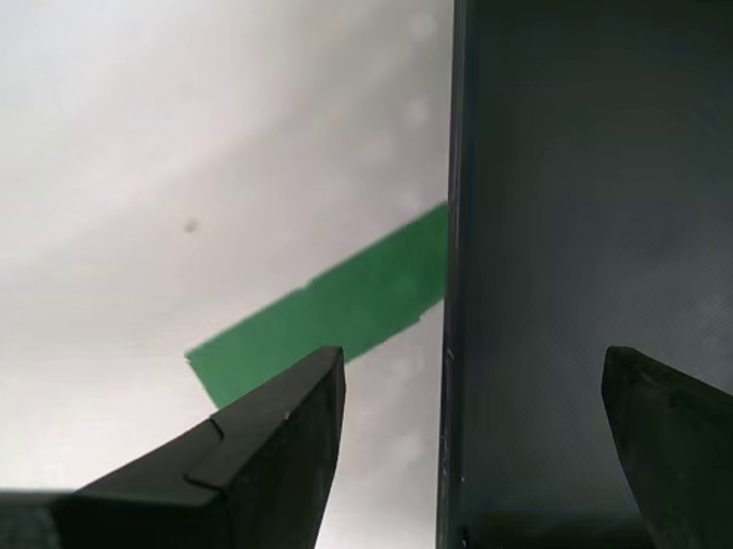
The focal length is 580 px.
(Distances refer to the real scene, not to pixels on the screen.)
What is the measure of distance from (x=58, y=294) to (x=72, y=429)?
0.041 m

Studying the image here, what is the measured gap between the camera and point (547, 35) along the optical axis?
167mm

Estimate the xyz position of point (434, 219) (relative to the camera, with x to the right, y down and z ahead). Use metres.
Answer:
(0.020, -0.017, 0.173)

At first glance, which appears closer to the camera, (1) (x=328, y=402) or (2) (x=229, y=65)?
(1) (x=328, y=402)

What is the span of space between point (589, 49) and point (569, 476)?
13.2 centimetres

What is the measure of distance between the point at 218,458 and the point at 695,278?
161mm

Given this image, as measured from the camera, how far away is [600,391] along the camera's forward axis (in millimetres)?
175

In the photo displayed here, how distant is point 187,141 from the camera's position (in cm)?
17.2

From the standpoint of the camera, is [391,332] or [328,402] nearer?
[328,402]

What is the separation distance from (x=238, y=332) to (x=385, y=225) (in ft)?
0.178

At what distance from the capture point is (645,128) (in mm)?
169

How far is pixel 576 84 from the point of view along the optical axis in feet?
0.551

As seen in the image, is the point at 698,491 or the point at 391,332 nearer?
the point at 698,491

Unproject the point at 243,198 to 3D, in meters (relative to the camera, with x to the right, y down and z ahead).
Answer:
(-0.036, -0.022, 0.173)

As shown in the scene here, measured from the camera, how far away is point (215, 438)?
0.226 ft

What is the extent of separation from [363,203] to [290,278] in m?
0.031

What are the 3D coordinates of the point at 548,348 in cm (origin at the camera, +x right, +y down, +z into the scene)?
(5.6, 2.3, 17.4)

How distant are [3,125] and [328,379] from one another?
141mm

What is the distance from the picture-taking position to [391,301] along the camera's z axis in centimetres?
17.5

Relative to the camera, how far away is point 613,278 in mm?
172

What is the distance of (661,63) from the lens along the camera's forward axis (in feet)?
0.549
